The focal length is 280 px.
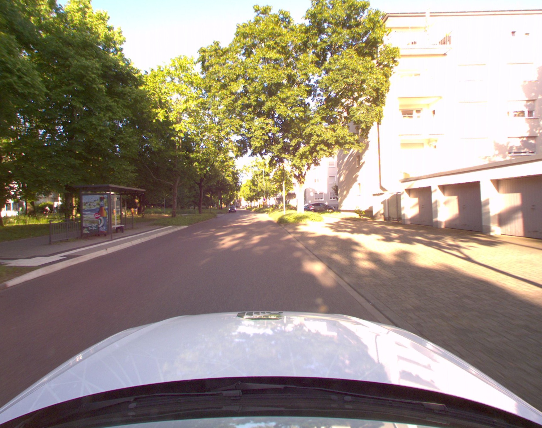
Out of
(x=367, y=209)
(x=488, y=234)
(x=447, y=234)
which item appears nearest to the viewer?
(x=488, y=234)

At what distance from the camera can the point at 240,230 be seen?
53.3ft

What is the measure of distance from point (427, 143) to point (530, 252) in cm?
1824

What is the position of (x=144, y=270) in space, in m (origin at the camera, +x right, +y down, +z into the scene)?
(-2.98, 1.31, 6.55)

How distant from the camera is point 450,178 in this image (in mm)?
12343

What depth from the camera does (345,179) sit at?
1239 inches

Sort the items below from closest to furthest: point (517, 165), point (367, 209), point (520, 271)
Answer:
point (520, 271) < point (517, 165) < point (367, 209)

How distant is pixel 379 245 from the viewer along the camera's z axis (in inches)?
362

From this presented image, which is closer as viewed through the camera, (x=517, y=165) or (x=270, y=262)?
(x=270, y=262)

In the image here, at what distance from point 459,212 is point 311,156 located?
1053 cm

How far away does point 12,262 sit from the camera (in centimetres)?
724

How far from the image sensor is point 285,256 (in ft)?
27.0

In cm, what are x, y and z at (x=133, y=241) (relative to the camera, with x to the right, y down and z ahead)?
(-597, 115, 1203)

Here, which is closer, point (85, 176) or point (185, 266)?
point (185, 266)

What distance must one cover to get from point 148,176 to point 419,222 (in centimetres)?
2303

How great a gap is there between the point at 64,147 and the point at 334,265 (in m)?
17.7

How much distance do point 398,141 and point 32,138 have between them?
79.0 ft

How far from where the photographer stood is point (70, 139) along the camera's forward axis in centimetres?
1674

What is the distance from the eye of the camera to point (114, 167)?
1803 centimetres

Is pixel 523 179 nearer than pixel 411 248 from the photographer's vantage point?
No

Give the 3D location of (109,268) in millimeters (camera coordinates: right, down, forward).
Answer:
(-4145, 1360, 7107)

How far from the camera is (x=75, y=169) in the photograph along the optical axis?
16851mm

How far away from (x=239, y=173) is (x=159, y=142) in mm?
41190
